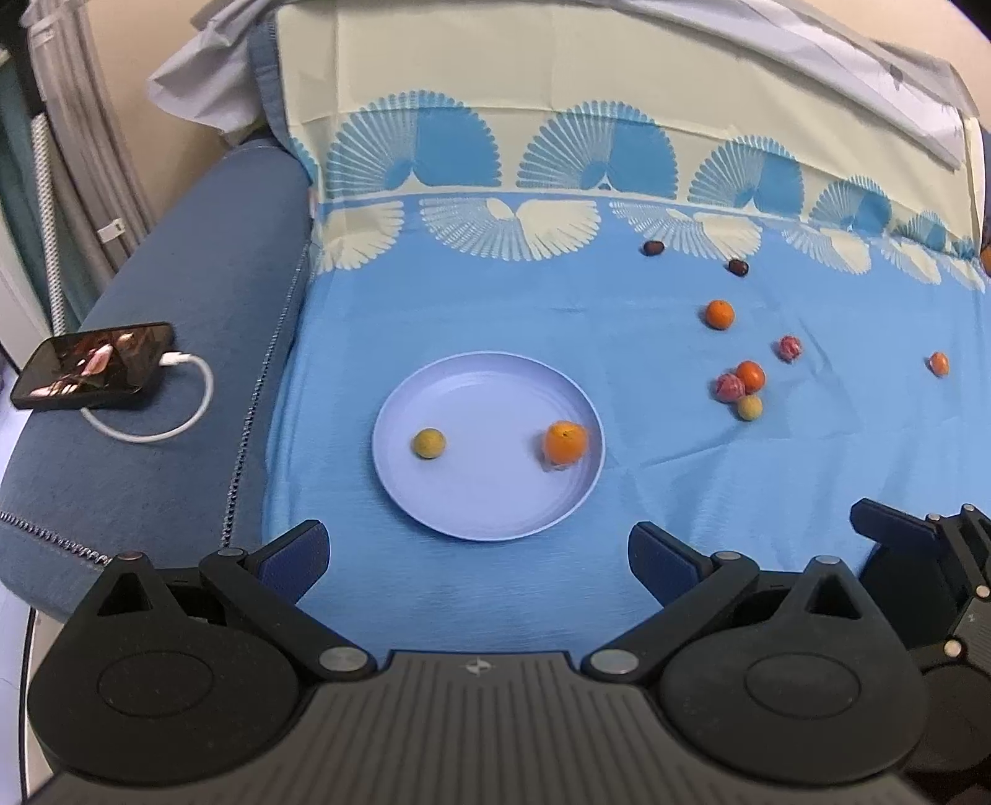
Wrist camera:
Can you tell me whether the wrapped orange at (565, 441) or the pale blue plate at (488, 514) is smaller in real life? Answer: the wrapped orange
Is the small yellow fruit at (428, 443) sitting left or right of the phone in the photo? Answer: right
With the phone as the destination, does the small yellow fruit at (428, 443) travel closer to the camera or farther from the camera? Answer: closer
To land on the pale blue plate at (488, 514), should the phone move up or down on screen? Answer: down
